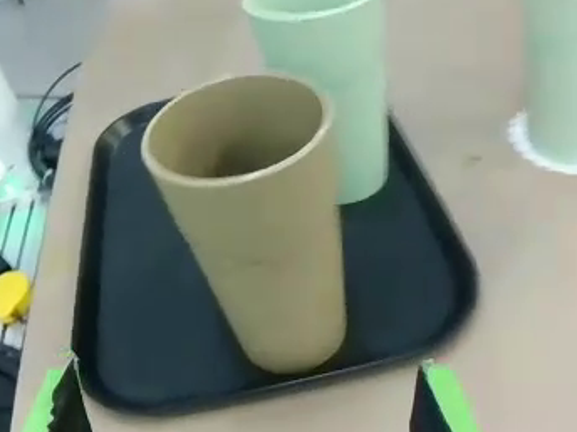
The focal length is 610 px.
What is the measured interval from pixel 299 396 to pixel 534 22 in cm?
28.6

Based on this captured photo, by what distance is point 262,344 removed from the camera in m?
0.33

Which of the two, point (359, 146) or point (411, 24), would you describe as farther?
point (411, 24)

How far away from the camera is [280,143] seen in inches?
12.28

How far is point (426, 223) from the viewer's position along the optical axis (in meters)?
0.42

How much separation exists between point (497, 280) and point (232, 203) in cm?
21.2

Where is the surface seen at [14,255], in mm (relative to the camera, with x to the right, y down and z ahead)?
(-332, 48, 689)

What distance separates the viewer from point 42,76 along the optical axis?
9.210 feet

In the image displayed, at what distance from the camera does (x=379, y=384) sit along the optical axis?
0.34 metres

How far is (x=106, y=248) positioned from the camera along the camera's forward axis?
454 millimetres

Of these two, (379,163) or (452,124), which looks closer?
(379,163)

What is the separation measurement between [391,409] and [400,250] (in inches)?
4.62

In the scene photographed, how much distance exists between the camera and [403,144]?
18.28 inches

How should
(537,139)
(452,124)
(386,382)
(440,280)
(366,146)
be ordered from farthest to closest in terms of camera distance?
(452,124) → (537,139) → (366,146) → (440,280) → (386,382)

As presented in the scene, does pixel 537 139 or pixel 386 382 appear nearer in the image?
pixel 386 382

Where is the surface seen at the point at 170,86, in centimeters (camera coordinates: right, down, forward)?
(-12.4, -13.8, 63.0)

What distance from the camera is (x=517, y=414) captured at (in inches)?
12.11

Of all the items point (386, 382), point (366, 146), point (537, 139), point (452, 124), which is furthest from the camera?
point (452, 124)

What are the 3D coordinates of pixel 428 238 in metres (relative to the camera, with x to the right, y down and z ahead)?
(0.095, 0.015, 0.407)

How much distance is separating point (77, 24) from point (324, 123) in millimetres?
3348

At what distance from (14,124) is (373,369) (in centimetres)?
64.6

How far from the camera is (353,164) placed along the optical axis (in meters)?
0.42

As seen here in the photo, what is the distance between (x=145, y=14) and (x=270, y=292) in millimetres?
623
